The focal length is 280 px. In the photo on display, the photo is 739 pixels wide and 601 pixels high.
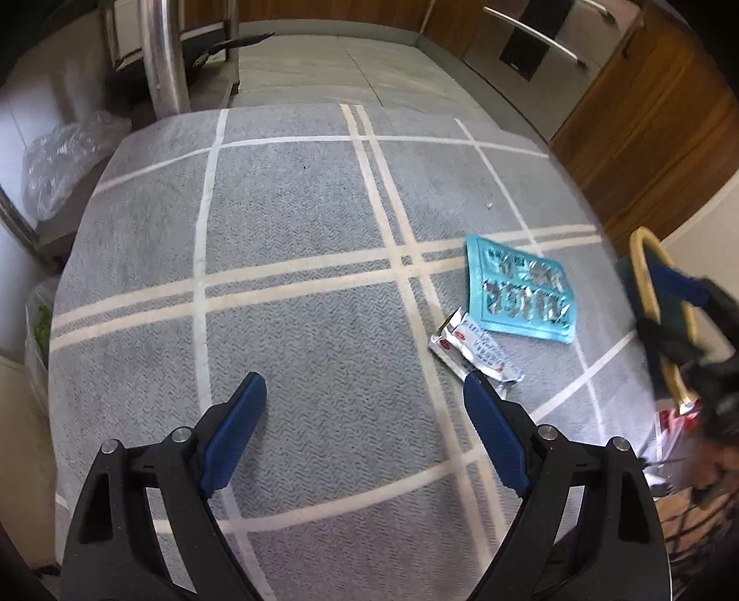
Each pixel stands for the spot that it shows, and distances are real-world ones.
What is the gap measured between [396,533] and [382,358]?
3.66 inches

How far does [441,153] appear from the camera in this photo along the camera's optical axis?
22.8 centimetres

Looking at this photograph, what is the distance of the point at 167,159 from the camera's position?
0.535 ft

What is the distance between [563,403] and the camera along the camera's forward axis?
15.2 centimetres

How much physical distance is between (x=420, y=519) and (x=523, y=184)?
0.964ft

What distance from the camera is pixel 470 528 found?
11.1cm

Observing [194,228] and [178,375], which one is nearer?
[178,375]

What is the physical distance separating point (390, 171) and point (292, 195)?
3.11 inches

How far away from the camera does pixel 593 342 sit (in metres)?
0.179

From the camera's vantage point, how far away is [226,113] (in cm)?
19.5

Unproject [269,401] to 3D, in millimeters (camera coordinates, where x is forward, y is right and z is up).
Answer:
(123, -45, -46)

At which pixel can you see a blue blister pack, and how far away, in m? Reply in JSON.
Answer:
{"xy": [522, 291], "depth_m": 0.170}

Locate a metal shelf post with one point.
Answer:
[162,56]

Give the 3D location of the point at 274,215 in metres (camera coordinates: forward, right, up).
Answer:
(0.164, -0.057, 0.054)

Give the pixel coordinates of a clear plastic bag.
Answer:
[65, 162]

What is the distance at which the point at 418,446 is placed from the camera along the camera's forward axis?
12.8 centimetres

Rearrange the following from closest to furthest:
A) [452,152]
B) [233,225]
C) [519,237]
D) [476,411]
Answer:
[476,411]
[233,225]
[519,237]
[452,152]

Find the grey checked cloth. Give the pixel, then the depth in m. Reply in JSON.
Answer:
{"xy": [287, 241], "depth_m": 0.159}

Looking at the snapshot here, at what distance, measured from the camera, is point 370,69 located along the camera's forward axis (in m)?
0.771

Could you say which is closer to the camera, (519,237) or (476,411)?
(476,411)

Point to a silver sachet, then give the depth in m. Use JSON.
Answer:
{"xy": [476, 354], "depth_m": 0.143}
